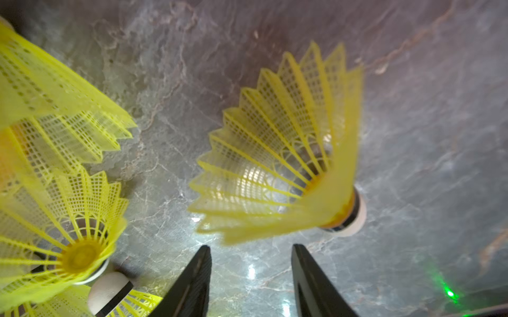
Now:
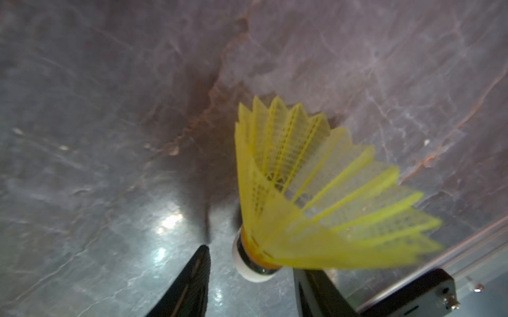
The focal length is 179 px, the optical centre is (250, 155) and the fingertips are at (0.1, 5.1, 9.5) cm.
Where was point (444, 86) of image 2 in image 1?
out of view
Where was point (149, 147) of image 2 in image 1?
[359, 61]
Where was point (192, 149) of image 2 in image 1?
[401, 68]
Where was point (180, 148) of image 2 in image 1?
[388, 66]
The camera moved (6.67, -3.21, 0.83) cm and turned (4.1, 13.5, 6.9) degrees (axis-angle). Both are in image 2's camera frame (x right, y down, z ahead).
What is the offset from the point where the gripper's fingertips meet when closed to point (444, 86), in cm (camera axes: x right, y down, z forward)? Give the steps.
Match in image 1: out of view, so can't triangulate
Estimated depth ≈ 9.4 cm
Right of the camera ≈ 10.3 cm
Down from the camera ≈ -3.4 cm
Offset = (right, down, depth) − fingertips = (10.3, -3.4, 9.4) − (0.1, 5.1, 9.5) = (10.2, -8.5, -0.1) cm
Between the fingers? no
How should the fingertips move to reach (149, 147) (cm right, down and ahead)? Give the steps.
Match in image 1: (359, 61)
Lens distortion: small
With the camera's turn undone = (359, 61) rotated by (-4.1, -13.5, -6.9) degrees = (296, 76)
Parallax in x = 296 − 149 = 147 px
Pixels from centre = 296 − 250 = 46 px
Depth = (focal length × move right − pixels from centre × move ahead) ÷ parallax = (179 × 6.67 − 46 × 0.83) ÷ 147 = (1193.93 − 38.18) ÷ 147 = 1155.75 ÷ 147 = 7.9 cm
Right of the camera = (x − centre x) × depth ÷ focal length = (149 − 250) × 7.9 ÷ 179 = -4.5 cm
Down from the camera = (y − centre y) × depth ÷ focal length = (147 − 155) × 7.9 ÷ 179 = -0.4 cm
Offset = (right, down, depth) − fingertips = (-4.5, -0.4, 7.9) − (0.1, 5.1, 9.5) = (-4.6, -5.5, -1.6) cm
Between the fingers? no
